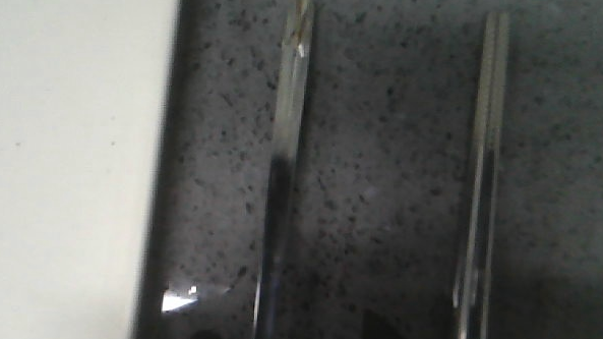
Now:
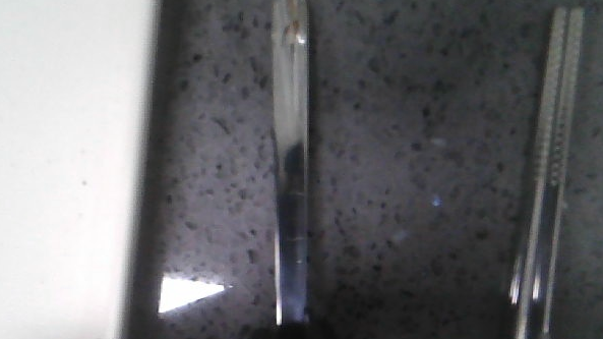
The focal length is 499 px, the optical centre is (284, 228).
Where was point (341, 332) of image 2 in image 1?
[321, 272]
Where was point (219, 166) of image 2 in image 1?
[223, 133]
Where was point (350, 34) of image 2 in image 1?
[330, 29]
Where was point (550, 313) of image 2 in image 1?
[492, 257]
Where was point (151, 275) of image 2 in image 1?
[164, 224]
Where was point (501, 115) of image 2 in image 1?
[450, 95]
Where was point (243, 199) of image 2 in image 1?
[242, 160]
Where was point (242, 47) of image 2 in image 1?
[244, 37]
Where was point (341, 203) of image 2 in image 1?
[322, 164]
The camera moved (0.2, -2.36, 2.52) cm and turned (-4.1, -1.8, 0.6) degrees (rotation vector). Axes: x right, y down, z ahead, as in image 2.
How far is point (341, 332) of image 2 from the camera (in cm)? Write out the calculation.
Match in image 1: (321, 272)
Lens distortion: small
Without the rotation = (321, 272) rotated by (4.1, 1.8, -0.6) degrees = (337, 236)
Disparity in y = 236 − 332 = -96 px
Pixels from centre = 236 − 228 = 8 px
Depth = (focal length × move down − pixels from centre × move ahead) ÷ disparity = (499 × (-2.36) − 8 × 2.52) ÷ (-96) = (-1177.64 − 20.16) ÷ (-96) = -1197.8 ÷ (-96) = 12.5 cm
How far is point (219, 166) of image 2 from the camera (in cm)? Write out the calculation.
Match in image 1: (223, 133)
Lens distortion: small
Without the rotation = (223, 133) rotated by (4.1, 1.8, -0.6) degrees = (237, 96)
Disparity in y = 96 − 166 = -70 px
Pixels from centre = 96 − 228 = -132 px
Depth = (focal length × move down − pixels from centre × move ahead) ÷ disparity = (499 × (-2.36) − (-132) × 2.52) ÷ (-70) = (-1177.64 − (-332.64)) ÷ (-70) = -845 ÷ (-70) = 12.1 cm
